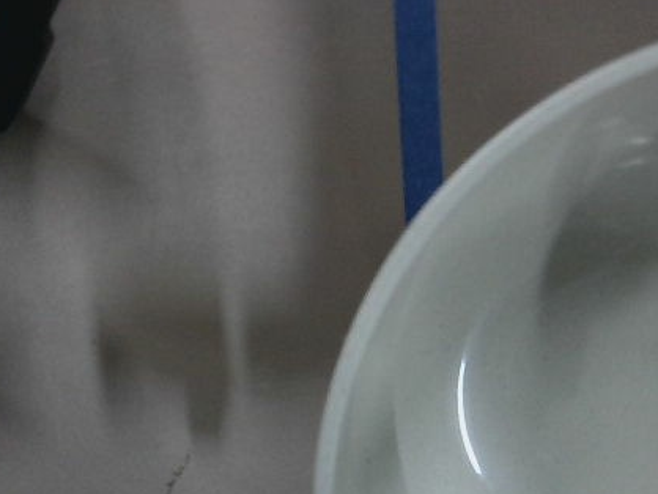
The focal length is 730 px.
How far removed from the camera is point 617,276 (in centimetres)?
18.7

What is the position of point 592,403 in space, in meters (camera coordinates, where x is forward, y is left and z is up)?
(0.189, -0.068, -0.040)

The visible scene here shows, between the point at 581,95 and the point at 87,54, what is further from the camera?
the point at 87,54

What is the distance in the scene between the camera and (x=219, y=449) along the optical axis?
188 mm

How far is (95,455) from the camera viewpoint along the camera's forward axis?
0.187m

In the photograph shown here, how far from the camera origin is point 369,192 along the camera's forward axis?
0.181 meters

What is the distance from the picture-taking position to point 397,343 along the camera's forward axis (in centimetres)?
16.1

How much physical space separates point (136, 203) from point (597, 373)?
0.408 ft

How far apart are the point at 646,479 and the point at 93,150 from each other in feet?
0.535

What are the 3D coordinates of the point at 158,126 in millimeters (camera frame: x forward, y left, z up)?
(176, 41, 29)

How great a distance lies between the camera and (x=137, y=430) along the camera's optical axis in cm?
18.6

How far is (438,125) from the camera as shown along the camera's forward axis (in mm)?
180

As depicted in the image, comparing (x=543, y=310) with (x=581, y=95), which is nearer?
(x=581, y=95)

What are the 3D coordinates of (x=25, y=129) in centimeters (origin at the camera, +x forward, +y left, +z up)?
(17.5, 7.3, 2.8)

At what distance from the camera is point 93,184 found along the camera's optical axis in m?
0.177

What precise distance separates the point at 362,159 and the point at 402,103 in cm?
1.7

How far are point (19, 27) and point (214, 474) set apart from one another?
11.8 centimetres

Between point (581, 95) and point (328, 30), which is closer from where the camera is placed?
point (581, 95)

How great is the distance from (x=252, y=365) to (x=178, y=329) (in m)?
0.021

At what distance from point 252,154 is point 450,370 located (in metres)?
0.071

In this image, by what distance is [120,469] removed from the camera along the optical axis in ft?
0.615
